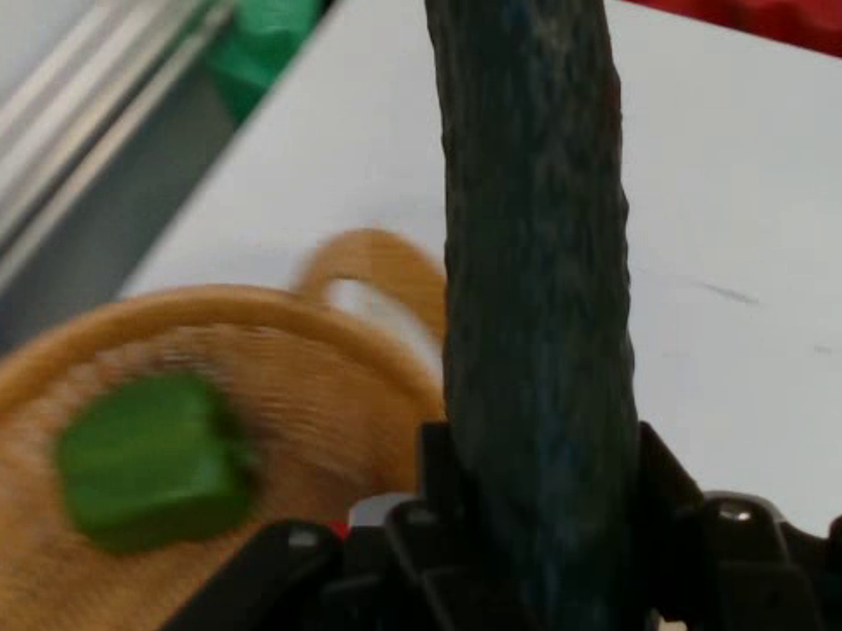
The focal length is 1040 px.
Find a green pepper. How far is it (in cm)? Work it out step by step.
Pixel: (154, 462)
Edges: (61, 480), (247, 443)
Span in pixels = sqrt((247 - 61)**2 + (480 - 443)**2) = 190 px
Actual span ~ 8.4 cm
Distance = focal length * actual span / span in pixels = 1040 * 8.4 / 190 = 46.0 cm
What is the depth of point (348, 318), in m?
0.450
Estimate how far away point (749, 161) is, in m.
0.563
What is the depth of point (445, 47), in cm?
15.2
